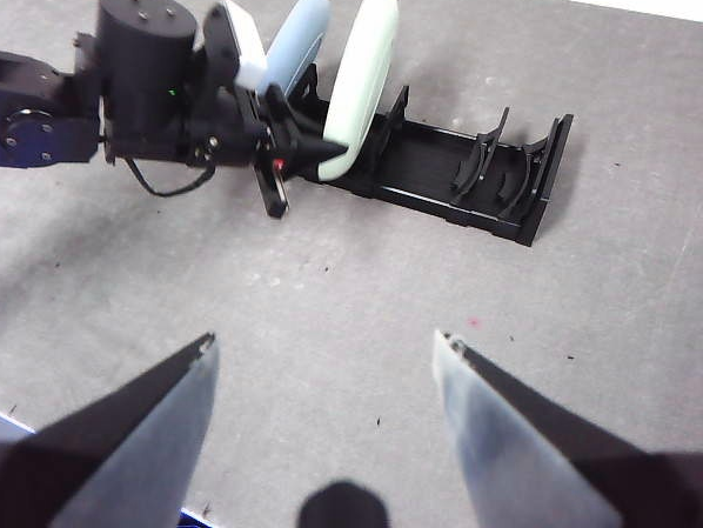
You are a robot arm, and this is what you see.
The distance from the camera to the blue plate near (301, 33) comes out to 47.9 centimetres.
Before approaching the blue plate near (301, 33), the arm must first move 3.1 centimetres to the left and 7.6 centimetres up.
